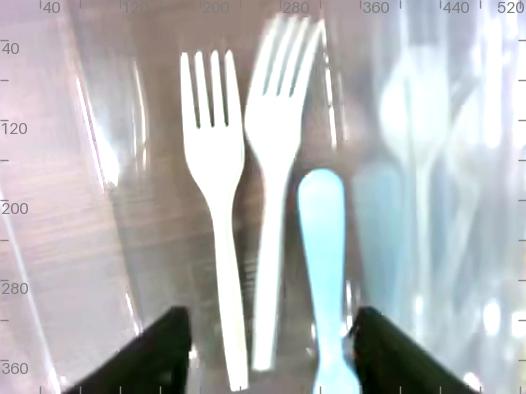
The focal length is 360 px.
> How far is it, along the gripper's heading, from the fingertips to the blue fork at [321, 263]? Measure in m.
0.077 m
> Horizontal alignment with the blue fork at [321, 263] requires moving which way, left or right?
right
